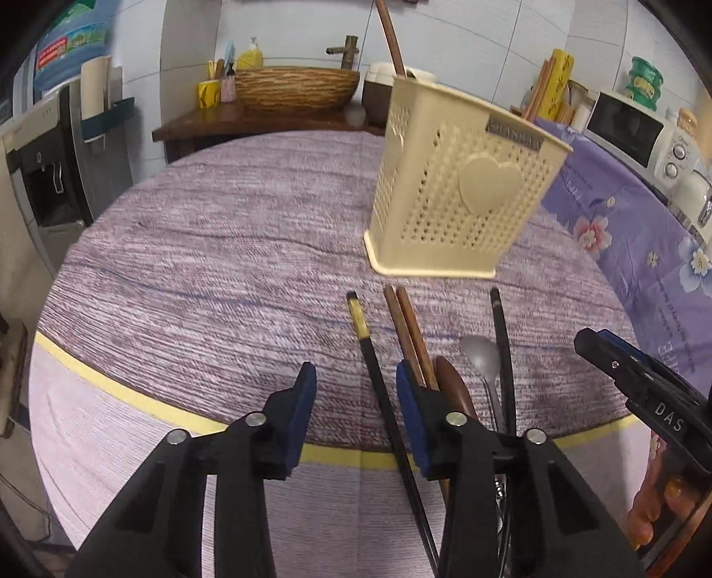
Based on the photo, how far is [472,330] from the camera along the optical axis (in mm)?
206

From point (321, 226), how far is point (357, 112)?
0.676 m

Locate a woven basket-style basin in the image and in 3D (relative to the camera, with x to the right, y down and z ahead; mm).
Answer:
(295, 87), at (-155, -536, 527)

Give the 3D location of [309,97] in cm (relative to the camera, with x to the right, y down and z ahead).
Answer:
(-12.3, -52.6, 56.6)

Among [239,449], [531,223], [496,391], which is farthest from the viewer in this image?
[531,223]

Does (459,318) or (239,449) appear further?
(459,318)

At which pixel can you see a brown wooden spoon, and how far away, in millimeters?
(453, 387), 160 millimeters

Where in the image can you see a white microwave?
(636,129)

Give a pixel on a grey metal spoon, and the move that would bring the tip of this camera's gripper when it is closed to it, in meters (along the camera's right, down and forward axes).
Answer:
(481,360), offset (0.094, 0.012, 0.057)

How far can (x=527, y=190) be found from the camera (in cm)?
17.5

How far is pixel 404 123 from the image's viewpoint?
148mm

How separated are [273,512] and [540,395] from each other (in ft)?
0.672

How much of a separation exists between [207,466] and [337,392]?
10.0cm

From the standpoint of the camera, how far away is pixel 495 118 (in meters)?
0.128

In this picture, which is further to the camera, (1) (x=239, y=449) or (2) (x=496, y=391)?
(2) (x=496, y=391)

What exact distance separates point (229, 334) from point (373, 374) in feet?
0.325

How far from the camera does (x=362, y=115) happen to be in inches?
27.03

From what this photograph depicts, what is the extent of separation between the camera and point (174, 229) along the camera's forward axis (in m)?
0.227

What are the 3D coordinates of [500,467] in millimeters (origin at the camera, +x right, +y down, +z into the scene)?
(45, 52, 64)

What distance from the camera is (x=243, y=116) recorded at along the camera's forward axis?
1.892ft

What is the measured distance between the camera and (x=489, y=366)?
185 mm
